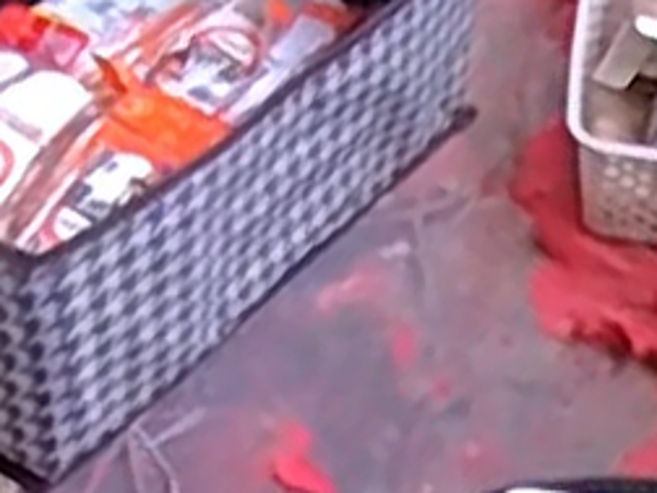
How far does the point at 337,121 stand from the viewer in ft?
3.424

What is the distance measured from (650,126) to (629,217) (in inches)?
2.70

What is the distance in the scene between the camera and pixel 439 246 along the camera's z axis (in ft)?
3.747

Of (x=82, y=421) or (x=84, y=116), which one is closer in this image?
(x=82, y=421)

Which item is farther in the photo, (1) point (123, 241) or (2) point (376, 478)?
(2) point (376, 478)

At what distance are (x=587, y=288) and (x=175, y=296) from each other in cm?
28.6

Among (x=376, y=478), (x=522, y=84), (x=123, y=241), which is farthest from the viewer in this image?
(x=522, y=84)

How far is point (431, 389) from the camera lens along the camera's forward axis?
1066 millimetres

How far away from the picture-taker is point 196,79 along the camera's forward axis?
1.178 m

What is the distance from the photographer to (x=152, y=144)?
1103 mm

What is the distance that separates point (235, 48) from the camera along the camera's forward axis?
1198mm

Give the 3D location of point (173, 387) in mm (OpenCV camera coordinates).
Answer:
(-92, 84, 1052)

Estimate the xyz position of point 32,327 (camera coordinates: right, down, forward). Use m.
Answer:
(-0.154, 0.042, 0.922)

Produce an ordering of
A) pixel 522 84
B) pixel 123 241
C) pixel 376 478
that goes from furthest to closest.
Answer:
pixel 522 84
pixel 376 478
pixel 123 241

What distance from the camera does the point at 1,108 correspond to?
1130mm

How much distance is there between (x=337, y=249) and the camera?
1.143m

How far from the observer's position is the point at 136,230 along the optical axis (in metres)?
0.916

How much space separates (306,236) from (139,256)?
7.55 inches

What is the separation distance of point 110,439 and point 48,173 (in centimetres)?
17.9

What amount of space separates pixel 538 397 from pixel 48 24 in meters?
0.426

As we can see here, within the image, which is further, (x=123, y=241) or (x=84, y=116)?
(x=84, y=116)

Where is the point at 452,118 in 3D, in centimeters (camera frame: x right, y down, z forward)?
(8.7, -9.0, 122.3)

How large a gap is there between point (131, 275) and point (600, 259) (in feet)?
1.130
